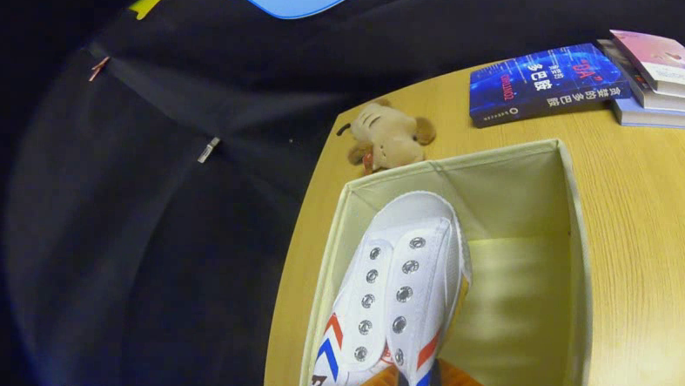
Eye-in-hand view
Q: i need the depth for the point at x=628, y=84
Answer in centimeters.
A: 22.1 cm from the camera.
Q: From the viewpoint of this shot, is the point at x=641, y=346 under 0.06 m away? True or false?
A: false
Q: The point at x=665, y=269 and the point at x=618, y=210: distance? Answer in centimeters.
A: They're about 10.2 cm apart.
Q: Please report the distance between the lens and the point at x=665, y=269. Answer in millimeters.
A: The depth is 136 mm.
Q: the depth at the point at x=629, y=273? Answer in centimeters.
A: Somewhere near 16.7 cm.
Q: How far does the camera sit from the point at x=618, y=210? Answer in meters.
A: It's 0.214 m away.
